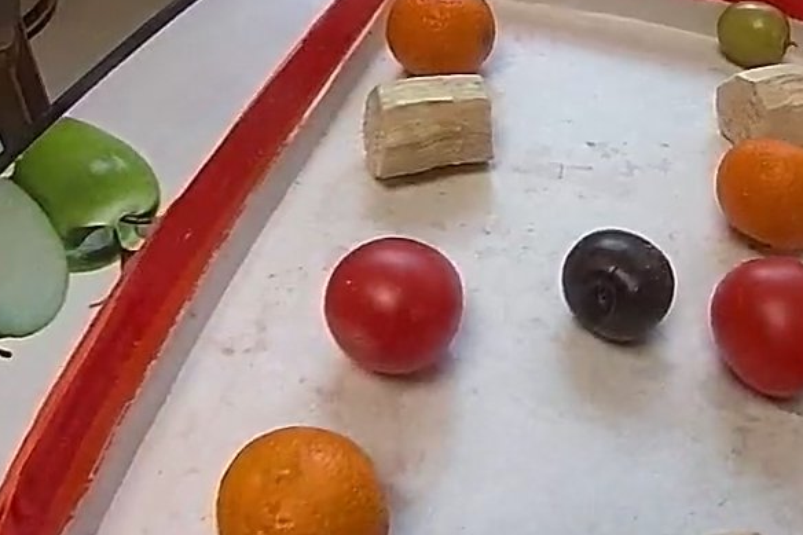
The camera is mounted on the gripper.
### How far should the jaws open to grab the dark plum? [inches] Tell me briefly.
The breadth of the dark plum is about 1.1 in.

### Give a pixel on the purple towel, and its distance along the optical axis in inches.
I can't answer that: there isn't a purple towel in the photo.

